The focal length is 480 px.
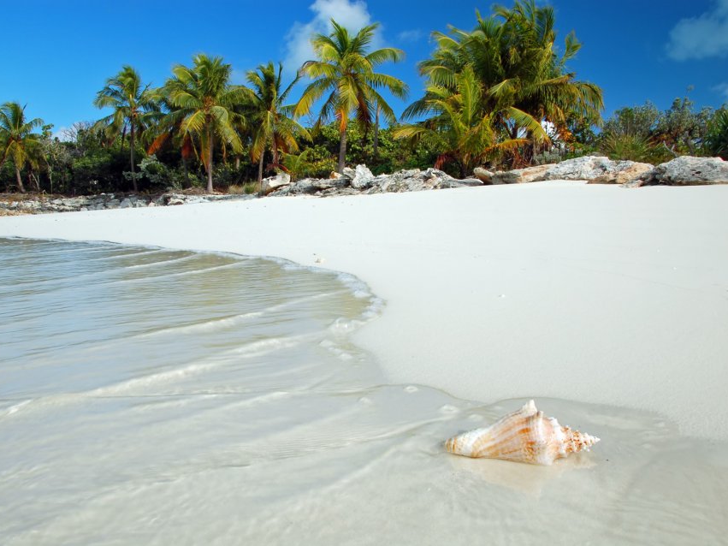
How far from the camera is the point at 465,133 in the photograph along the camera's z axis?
610 inches

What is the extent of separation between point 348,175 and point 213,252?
1106cm

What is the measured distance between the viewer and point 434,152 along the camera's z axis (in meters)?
19.7

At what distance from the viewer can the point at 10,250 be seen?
6868 millimetres

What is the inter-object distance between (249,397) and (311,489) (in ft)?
1.94

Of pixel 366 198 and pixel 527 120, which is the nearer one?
pixel 366 198

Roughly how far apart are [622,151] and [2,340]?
15.6m

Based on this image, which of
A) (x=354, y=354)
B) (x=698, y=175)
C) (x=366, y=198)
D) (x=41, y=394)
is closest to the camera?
(x=41, y=394)

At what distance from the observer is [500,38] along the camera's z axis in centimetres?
1823

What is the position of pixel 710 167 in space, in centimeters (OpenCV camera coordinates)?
(581, -178, 825)

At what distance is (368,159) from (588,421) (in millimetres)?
23450

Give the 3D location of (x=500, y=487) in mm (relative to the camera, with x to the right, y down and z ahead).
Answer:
(323, 511, 1153)

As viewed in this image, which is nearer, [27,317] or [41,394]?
[41,394]

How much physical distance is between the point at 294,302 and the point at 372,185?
40.9 ft

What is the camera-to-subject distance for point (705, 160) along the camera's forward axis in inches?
329

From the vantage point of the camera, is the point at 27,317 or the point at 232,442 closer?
the point at 232,442

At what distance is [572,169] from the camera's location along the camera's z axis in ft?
38.1

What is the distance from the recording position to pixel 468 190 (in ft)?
34.6

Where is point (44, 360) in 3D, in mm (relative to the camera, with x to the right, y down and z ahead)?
(-1392, 382, 2042)

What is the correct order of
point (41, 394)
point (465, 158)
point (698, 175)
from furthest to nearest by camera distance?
point (465, 158) > point (698, 175) > point (41, 394)

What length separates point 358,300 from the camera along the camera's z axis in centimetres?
310

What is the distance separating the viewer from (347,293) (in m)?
3.33

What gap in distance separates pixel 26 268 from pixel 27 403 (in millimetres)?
4101
